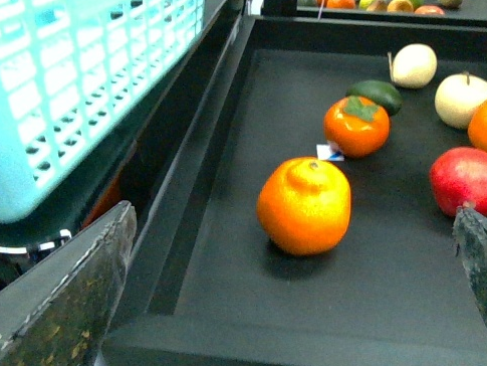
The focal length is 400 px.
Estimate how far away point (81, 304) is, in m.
0.076
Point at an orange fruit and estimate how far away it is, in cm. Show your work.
Position in the image: (305, 204)
Edge pixels: (304, 157), (304, 255)
Span in pixels = 255 − 157 = 98 px
Physical span ≈ 9.9 cm
Depth = focal length × physical span ÷ span in pixels = 400 × 9.9 ÷ 98 = 40.4 cm
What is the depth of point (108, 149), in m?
0.295
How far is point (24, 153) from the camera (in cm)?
20.5
